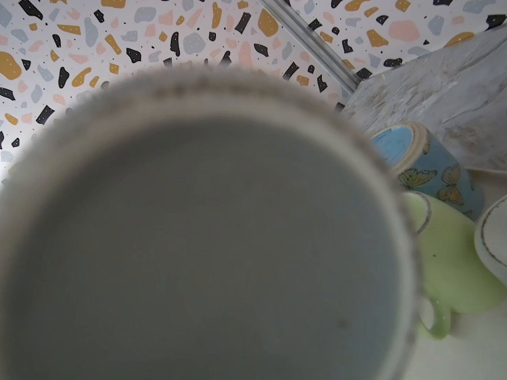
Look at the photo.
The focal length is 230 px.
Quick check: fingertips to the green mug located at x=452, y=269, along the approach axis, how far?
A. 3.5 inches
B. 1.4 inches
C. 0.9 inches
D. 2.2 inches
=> A
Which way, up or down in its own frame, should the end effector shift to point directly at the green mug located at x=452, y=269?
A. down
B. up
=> A
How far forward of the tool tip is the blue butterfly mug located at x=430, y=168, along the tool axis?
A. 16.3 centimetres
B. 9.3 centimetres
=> A
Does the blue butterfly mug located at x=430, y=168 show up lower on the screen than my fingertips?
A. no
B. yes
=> A
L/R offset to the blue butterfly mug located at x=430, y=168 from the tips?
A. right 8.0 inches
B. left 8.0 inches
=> A
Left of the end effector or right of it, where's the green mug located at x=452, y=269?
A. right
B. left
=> A
